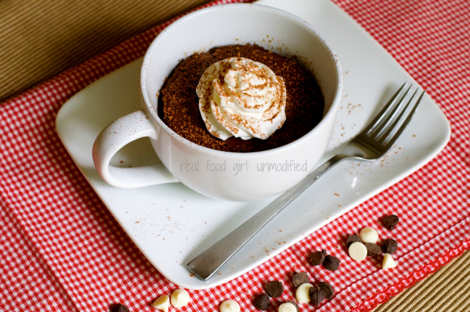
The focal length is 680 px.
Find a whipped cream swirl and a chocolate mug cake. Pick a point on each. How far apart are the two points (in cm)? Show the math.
Whipped cream swirl: at (241, 100), depth ~ 38.6 cm
Chocolate mug cake: at (282, 67), depth ~ 41.9 cm
Gap in the image plane ~ 3.4 cm
Depth gap = 41.9 - 38.6 = 3.3 cm
Total distance = sqrt(gap in the image plane**2 + depth gap**2) = sqrt(3.4**2 + 3.3**2) = 4.7 cm
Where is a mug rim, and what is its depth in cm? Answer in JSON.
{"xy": [245, 154], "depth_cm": 35.3}
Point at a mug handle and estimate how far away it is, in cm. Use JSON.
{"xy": [119, 141], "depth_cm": 36.1}
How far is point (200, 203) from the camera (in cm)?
40.7
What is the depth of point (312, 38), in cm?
40.8
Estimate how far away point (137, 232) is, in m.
0.391
